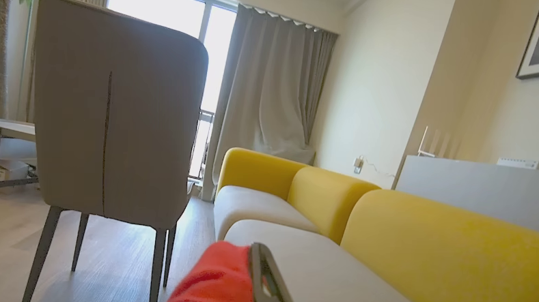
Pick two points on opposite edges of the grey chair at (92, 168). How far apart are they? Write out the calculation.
Physical span ≈ 38.5 cm
Endpoints: (38, 165), (187, 175)
Span in the image = √((187 − 38)² + (175 − 165)²) = 149 px
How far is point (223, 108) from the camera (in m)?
3.40
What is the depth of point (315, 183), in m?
2.25
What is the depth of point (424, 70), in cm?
198.8
